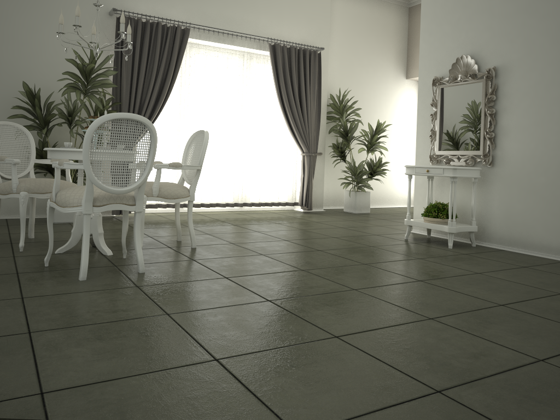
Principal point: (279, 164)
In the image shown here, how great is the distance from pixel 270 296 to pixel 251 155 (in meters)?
4.62

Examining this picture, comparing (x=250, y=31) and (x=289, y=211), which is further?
(x=289, y=211)

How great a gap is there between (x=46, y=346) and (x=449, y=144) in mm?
4502

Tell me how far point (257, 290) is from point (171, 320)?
713 millimetres

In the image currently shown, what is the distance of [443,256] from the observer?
14.0ft

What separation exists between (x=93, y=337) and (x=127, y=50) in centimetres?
483

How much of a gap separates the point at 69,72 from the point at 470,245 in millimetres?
4655

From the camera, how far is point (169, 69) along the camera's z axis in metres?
6.44

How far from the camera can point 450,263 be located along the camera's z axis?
157 inches

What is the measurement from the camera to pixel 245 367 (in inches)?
71.8

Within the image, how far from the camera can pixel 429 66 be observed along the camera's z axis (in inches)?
224

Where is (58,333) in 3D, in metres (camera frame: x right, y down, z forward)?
(-0.97, 0.74, 2.11)

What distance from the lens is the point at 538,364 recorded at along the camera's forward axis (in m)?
1.96

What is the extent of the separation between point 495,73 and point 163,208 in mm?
4664

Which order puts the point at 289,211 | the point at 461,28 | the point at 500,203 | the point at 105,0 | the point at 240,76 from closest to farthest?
1. the point at 500,203
2. the point at 461,28
3. the point at 105,0
4. the point at 240,76
5. the point at 289,211

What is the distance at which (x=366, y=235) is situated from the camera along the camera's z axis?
5.42 metres

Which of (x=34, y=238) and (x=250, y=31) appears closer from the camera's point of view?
(x=34, y=238)

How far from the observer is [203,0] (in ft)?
22.8

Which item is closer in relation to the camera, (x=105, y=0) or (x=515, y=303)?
(x=515, y=303)

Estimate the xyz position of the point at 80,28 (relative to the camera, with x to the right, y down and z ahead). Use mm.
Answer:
(-2525, -1718, 6116)

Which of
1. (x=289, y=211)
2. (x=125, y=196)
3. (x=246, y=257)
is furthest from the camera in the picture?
(x=289, y=211)

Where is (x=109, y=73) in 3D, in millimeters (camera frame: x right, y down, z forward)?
(-1996, -1070, 5657)

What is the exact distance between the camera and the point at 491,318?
254cm
